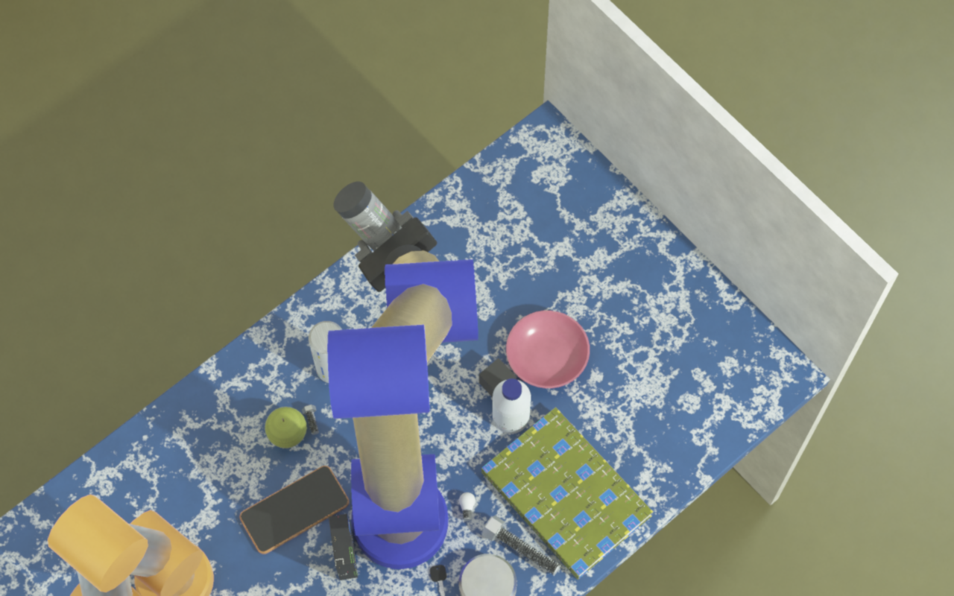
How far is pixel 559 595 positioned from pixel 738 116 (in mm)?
1422

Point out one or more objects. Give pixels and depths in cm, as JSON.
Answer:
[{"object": "bowl", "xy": [548, 349], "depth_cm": 267.4}, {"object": "bottle", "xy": [511, 406], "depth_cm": 253.5}]

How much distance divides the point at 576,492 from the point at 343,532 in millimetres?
357

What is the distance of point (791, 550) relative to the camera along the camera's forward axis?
10.582ft

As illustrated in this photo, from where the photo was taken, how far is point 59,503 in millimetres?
2583

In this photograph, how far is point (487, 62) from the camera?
3.656 metres

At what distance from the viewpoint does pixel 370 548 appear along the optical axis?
8.257ft

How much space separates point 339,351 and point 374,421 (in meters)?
0.122

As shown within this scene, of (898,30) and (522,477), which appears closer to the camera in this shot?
(522,477)

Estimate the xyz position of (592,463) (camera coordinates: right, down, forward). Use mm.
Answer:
(175, 250, 2579)

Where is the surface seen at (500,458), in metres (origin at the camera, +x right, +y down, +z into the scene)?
(0.036, 0.243, 2.583)

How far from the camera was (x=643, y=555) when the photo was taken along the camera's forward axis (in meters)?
3.223

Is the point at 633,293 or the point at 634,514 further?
the point at 633,293

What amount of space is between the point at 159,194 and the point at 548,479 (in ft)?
4.346

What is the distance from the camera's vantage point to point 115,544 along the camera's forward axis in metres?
2.135

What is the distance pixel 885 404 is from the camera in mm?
3340

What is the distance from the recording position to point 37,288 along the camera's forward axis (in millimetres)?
3451

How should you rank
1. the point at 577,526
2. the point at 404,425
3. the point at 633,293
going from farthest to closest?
the point at 633,293, the point at 577,526, the point at 404,425
